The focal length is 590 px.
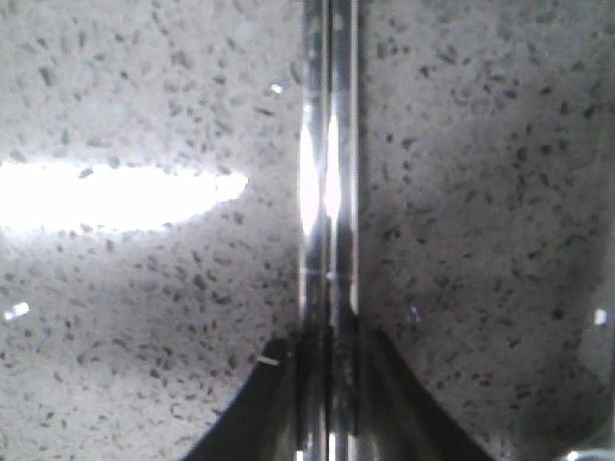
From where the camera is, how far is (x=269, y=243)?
0.385ft

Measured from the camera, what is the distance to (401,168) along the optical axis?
11.3 cm

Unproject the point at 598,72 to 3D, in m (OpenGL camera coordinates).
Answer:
(0.054, 0.029, -0.108)

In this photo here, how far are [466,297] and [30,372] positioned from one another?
0.09 m

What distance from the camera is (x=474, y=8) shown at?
105 millimetres

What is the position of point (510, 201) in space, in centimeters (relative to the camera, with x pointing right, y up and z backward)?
(4.0, 0.6, -11.5)

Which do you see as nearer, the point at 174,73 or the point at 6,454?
the point at 174,73

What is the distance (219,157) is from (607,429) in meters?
0.10

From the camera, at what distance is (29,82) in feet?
0.36

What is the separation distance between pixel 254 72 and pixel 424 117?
33 mm

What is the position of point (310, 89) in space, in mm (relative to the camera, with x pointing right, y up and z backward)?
(1, 26, -108)

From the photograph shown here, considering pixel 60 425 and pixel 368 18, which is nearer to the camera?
pixel 368 18

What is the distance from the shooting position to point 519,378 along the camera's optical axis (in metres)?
0.13

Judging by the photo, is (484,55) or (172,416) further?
(172,416)

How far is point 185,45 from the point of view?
10.7 cm

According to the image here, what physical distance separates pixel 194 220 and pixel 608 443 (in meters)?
0.10

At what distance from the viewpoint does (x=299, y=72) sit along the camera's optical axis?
10.8cm

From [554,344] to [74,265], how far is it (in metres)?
0.10

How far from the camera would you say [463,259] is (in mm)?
118

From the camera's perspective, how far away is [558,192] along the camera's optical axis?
11.4 cm

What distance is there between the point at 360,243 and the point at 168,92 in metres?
0.05
